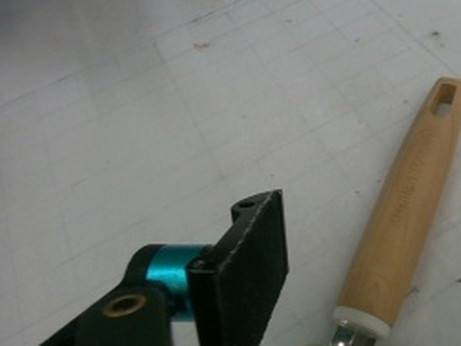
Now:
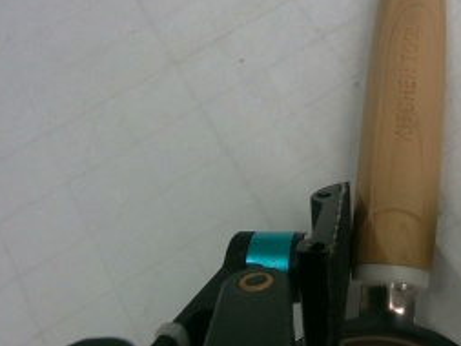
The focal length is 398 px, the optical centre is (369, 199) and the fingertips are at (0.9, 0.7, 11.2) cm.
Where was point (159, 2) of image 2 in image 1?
[216, 136]
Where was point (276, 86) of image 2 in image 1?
[295, 194]
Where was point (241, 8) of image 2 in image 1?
[274, 138]
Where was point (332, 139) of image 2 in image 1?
[336, 233]
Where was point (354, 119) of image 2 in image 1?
[353, 218]
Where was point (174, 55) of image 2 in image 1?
[222, 173]
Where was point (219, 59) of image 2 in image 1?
[255, 175]
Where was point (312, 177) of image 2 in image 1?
[320, 263]
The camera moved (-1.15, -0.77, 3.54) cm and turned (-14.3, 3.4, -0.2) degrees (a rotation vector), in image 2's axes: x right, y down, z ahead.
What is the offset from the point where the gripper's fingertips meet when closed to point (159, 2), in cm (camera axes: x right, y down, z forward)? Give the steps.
In image 1: (216, 136)
Lens distortion: small, but the shift is too small to rely on once the turn is undone
Estimated depth ≈ 14.2 cm
Right of the camera = (x - centre x) × depth / focal length = (159 - 369) × 14.2 / 398 = -7.5 cm
Down from the camera = (y - centre y) × depth / focal length = (2 - 199) × 14.2 / 398 = -7.0 cm
Offset = (right, down, depth) - fingertips = (-7.5, -7.0, 14.2) - (0.9, 0.7, 11.2) = (-8.4, -7.7, 3.0) cm
If I closed now, would that point be between the fingertips? no
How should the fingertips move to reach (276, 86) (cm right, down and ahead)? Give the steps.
In image 1: (295, 194)
Lens distortion: small
Corrected for the turn = (295, 194) rotated by (14.3, -3.4, 0.2) degrees = (267, 91)
Shift in x = 267 - 276 = -9 px, too small to triangulate
Estimated depth ≈ 12.9 cm
Right of the camera = (x - centre x) × depth / focal length = (276 - 369) × 12.9 / 398 = -3.0 cm
Down from the camera = (y - centre y) × depth / focal length = (86 - 199) × 12.9 / 398 = -3.7 cm
Offset = (right, down, depth) - fingertips = (-3.0, -3.7, 12.9) - (0.9, 0.7, 11.2) = (-3.9, -4.4, 1.7) cm
If I closed now, would that point be between the fingertips? no
